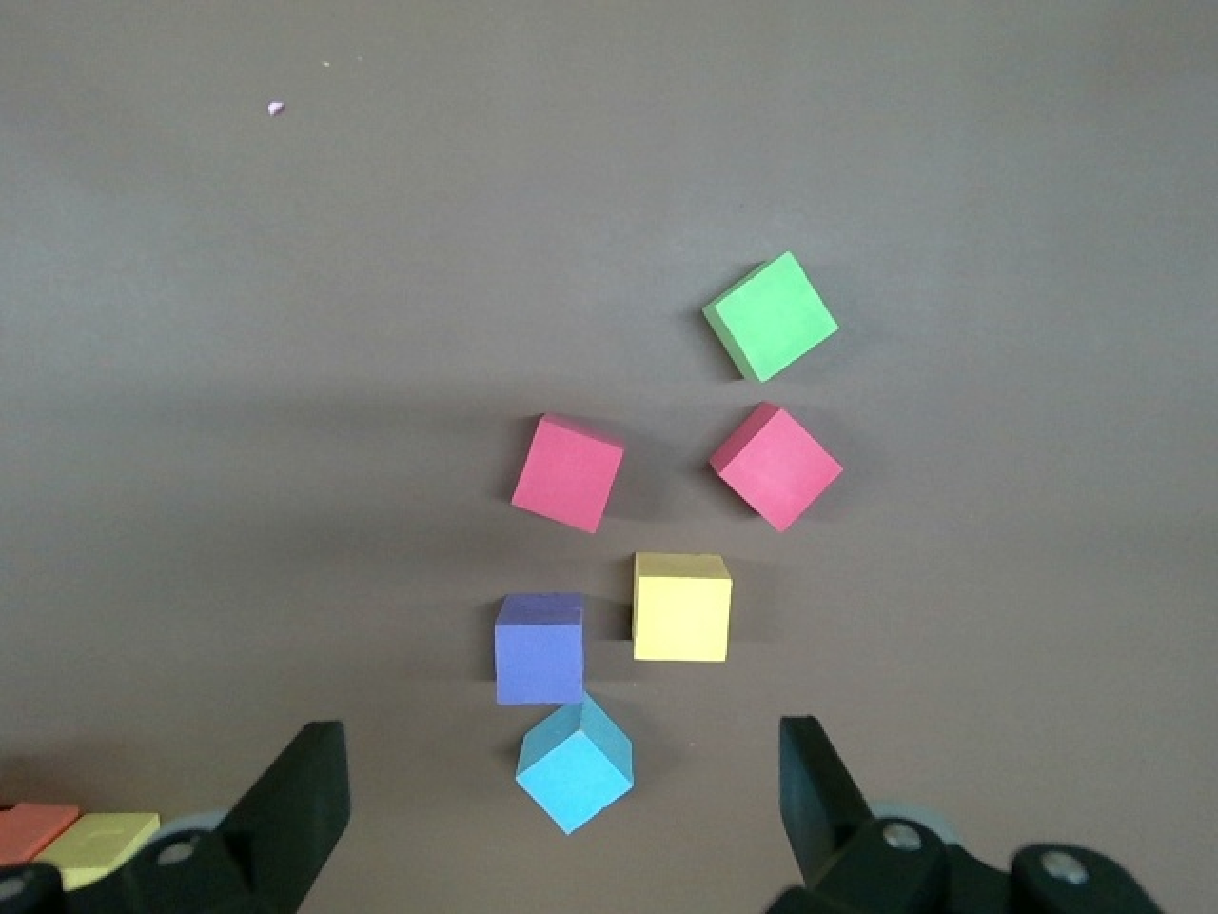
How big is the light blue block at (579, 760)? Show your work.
Actual span ≈ 8.0 cm
Edges: (532, 797), (619, 729)
Span in the image = √((619 - 532)² + (797 - 729)²) = 110 px
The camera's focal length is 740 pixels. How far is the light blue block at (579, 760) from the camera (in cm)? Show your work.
Distance = focal length · actual span / span in the image = 740 · 8.0 / 110 = 53.8 cm
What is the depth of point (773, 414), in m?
0.48
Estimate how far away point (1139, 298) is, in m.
0.52
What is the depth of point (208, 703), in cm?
56.5
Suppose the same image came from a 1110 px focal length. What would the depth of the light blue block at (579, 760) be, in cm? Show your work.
Distance = focal length · actual span / span in the image = 1110 · 8.0 / 110 = 80.7 cm
